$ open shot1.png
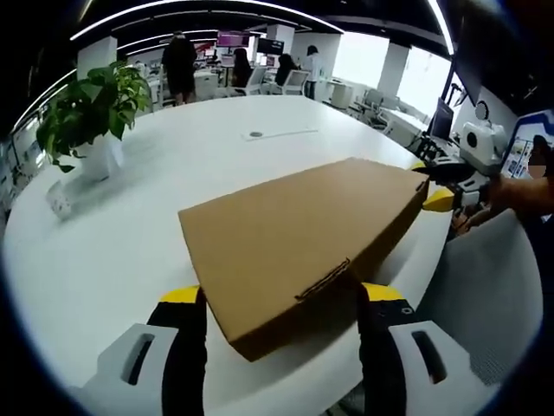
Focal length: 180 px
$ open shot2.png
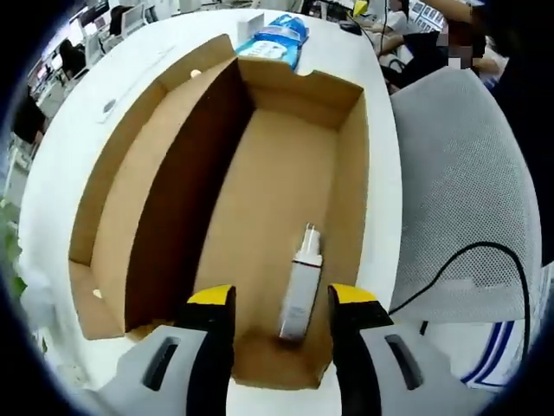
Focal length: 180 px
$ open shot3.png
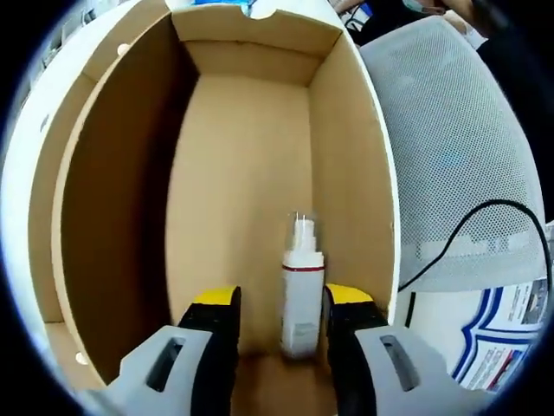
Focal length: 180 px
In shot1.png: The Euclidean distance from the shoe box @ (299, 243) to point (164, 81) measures 3.1 m.
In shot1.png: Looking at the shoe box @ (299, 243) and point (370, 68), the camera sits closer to the shoe box @ (299, 243).
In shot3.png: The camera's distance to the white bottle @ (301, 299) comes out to 0.1 m.
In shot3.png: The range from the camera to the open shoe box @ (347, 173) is 0.1 m.
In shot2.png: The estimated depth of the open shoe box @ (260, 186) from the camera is 0.2 m.
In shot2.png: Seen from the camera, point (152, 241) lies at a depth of 0.1 m.
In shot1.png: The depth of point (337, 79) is 4.3 m.
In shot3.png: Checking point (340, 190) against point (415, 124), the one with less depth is point (340, 190).
